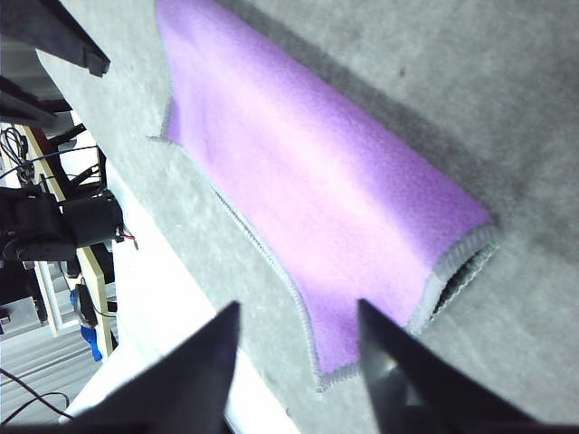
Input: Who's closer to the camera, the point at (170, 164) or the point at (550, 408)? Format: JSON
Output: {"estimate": "point at (550, 408)"}
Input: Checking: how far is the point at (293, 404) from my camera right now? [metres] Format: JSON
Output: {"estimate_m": 0.290}
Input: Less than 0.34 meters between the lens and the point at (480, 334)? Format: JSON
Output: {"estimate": true}
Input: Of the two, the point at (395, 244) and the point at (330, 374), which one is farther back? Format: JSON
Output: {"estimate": "point at (330, 374)"}
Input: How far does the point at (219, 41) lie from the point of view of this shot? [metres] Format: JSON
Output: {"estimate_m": 0.208}
